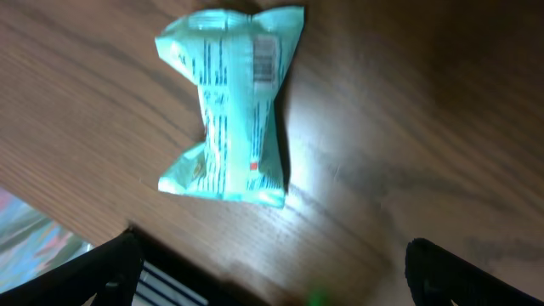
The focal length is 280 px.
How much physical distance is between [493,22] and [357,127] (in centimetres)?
8.5

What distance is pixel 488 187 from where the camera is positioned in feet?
0.547

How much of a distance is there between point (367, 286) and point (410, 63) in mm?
169

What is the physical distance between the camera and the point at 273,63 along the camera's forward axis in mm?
150

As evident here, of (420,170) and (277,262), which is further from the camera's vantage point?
(277,262)

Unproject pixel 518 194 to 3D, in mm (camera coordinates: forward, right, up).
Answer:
(164, 147, -24)

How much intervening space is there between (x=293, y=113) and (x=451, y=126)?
0.094 metres

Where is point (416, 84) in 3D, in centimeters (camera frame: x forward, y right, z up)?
(15.6, 8.1, 3.9)

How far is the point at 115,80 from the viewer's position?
209 millimetres

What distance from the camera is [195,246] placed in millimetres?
252

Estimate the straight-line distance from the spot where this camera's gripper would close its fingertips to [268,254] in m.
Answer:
0.147

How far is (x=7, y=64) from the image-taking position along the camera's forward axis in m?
0.231

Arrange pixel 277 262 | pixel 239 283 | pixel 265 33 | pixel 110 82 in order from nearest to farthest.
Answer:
pixel 265 33
pixel 110 82
pixel 277 262
pixel 239 283

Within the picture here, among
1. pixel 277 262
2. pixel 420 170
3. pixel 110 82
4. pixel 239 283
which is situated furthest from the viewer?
pixel 239 283

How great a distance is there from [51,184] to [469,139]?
0.360 meters

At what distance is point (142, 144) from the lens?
8.86 inches

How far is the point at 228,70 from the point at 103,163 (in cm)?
17.1

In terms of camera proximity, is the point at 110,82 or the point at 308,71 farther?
the point at 110,82

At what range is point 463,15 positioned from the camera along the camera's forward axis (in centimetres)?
13.9

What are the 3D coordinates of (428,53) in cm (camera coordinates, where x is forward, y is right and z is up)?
(14.9, 8.4, 5.5)

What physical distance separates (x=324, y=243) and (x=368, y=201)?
0.167ft

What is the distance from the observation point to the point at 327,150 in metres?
0.185

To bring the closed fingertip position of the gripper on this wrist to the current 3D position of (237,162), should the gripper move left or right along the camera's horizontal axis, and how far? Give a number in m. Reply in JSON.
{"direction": "left", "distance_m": 0.020}

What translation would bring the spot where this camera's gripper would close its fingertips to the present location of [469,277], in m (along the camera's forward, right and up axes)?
(-0.030, 0.048, 0.004)

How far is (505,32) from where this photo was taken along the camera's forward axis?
13.7 cm

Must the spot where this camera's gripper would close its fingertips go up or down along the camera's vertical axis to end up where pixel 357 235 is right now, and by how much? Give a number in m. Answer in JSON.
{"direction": "down", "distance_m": 0.027}

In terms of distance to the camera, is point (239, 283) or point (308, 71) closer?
point (308, 71)
